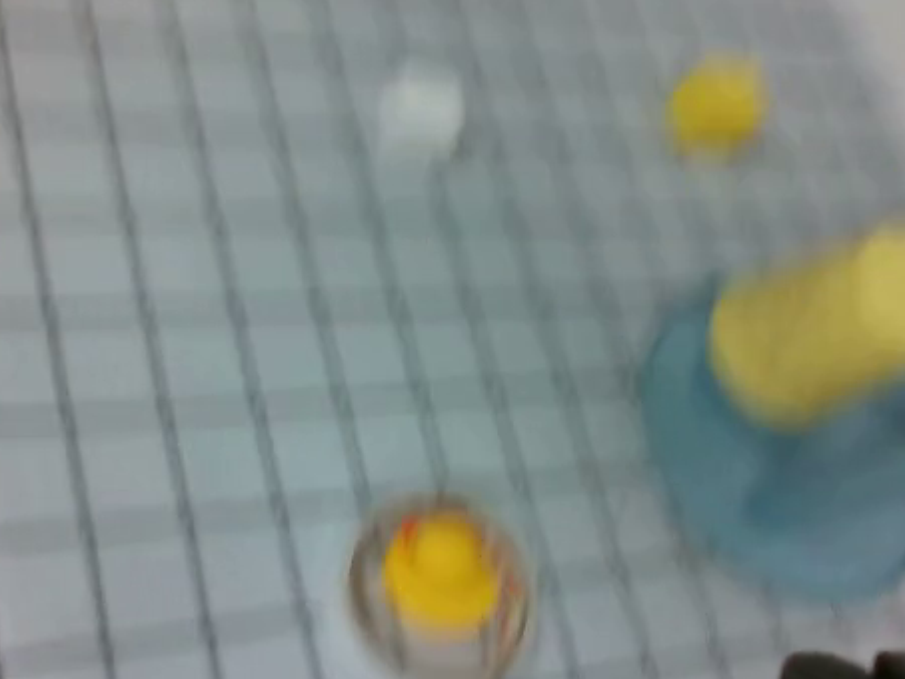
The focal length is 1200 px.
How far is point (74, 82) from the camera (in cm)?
53.9
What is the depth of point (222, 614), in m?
0.478
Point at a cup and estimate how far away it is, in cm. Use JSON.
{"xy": [836, 326], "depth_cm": 48.3}
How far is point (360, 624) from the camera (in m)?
0.496
